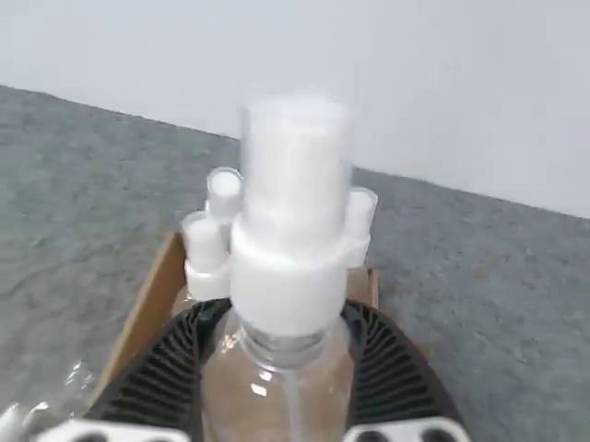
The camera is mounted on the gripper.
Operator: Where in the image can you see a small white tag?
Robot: small white tag not found
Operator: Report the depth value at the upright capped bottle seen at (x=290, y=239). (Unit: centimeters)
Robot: 8.9
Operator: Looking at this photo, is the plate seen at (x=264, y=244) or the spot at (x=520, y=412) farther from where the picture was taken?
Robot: plate not found
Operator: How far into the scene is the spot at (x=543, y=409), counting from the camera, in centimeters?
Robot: 33.0
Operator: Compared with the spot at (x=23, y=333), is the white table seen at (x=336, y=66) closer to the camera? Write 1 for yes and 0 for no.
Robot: white table not found
